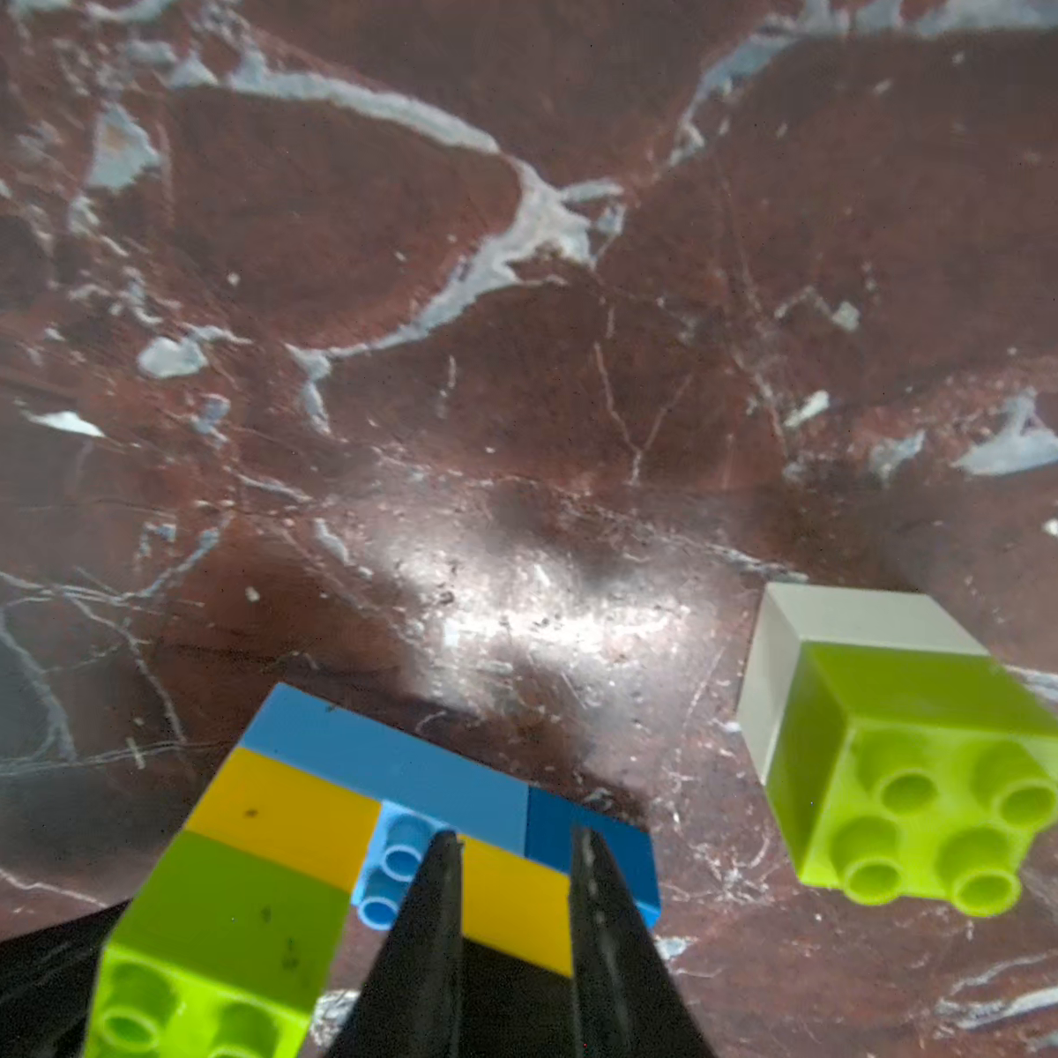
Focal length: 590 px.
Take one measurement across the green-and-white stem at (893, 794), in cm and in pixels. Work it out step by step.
Physical span ~ 5.2 cm
Endpoints: (869, 905), (935, 603)
Span in the image = sqrt((935 - 869)**2 + (905 - 603)**2) = 309 px
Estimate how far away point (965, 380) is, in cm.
10.3
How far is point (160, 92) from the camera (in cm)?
9.7
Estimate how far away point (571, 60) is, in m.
0.091
